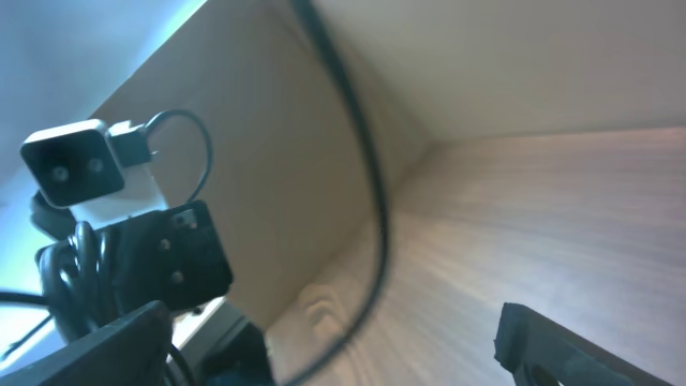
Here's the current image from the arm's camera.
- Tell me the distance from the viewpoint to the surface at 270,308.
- Around 40.7 inches.
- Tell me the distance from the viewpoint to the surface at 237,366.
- Around 80.2 inches.
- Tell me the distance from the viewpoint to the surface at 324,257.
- Around 41.7 inches.
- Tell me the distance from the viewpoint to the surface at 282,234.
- Around 40.5 inches.
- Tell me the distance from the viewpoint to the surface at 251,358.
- Around 81.6 inches.
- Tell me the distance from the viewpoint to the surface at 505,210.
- Around 26.0 inches.
